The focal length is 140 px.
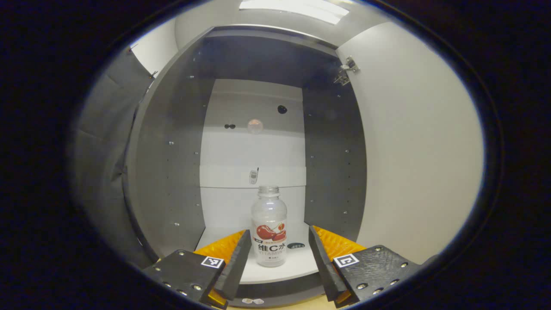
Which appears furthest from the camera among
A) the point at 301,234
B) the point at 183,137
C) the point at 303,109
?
the point at 303,109

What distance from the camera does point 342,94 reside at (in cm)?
28.3

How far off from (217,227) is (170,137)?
0.36 metres

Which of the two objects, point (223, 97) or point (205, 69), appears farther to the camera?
point (223, 97)

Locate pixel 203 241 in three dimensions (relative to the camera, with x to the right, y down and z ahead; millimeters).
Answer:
(-200, 272, 278)

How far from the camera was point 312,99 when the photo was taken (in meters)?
0.43

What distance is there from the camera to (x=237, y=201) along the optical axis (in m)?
0.41

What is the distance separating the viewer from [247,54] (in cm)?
28.6

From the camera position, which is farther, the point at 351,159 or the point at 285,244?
the point at 351,159

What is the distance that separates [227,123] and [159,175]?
32.3cm

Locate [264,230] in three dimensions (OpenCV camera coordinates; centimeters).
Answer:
(-1.7, 14.2, 20.3)

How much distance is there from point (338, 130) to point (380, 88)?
16.4 cm

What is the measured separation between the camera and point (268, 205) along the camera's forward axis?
21.8 cm

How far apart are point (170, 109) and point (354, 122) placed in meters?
0.35

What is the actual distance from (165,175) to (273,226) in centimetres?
20.1

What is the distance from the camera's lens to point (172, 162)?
0.19 meters

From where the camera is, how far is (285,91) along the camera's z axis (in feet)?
1.66

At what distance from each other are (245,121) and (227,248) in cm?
43.1

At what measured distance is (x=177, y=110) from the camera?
0.19 meters

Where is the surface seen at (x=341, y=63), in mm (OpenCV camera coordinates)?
(176, -278, 254)

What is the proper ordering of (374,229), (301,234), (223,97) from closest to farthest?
1. (374,229)
2. (301,234)
3. (223,97)

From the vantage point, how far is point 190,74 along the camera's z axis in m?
0.20
